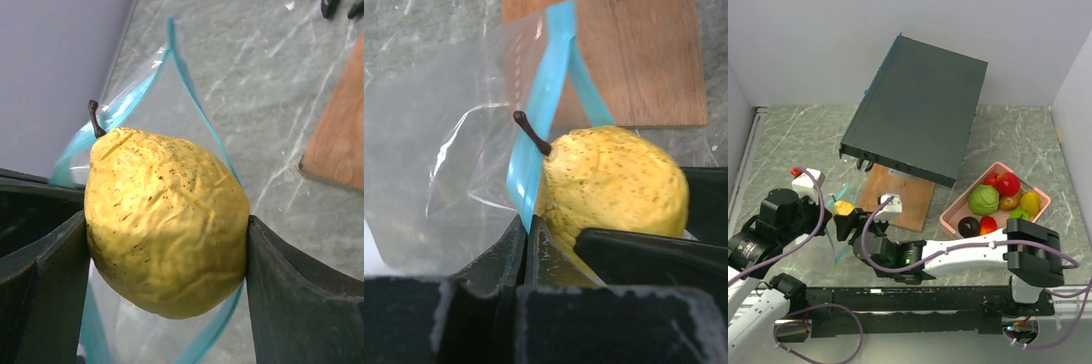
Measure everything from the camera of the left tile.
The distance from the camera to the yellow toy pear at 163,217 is 118 mm.
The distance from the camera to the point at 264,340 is 104 mm.
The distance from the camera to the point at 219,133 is 384 mm.
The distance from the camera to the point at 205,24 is 471 mm.
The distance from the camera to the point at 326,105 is 297 mm.
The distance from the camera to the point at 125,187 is 123 mm.
